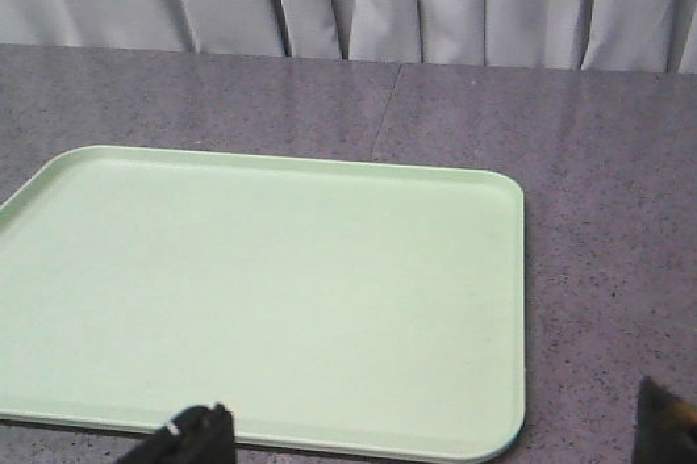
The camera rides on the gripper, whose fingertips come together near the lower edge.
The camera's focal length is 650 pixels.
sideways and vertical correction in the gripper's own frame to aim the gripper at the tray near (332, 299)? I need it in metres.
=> left by 0.059 m, down by 0.091 m
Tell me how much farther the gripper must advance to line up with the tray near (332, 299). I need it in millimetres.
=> 280 mm
